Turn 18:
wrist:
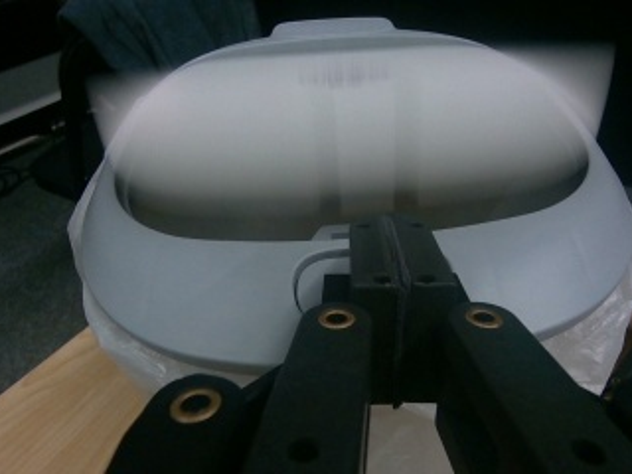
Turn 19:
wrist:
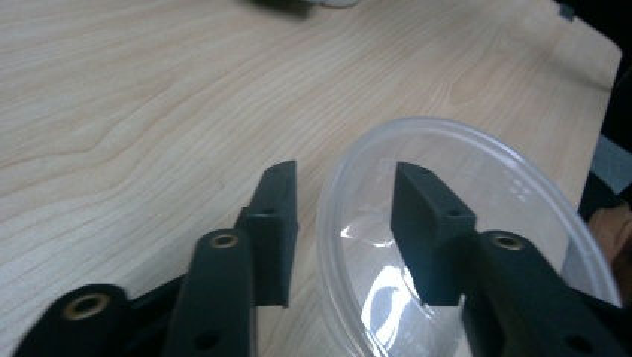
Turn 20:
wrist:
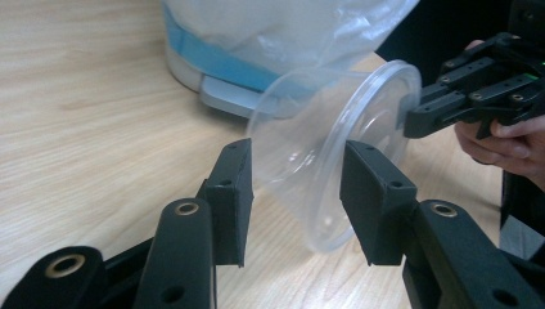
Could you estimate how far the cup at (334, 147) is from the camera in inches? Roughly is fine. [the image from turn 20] 5 inches
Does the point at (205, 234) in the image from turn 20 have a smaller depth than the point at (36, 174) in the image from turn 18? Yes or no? Yes
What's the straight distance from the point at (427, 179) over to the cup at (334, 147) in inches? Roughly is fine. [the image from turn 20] 10 inches
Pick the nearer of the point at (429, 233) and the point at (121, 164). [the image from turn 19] The point at (429, 233)
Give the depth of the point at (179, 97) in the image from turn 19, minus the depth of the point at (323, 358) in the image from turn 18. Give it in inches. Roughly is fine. 5 inches
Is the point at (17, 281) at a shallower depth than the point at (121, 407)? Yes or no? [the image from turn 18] No
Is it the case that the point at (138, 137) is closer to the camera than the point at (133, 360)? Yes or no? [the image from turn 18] No
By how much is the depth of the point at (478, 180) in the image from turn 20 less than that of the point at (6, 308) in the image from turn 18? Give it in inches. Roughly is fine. 33 inches
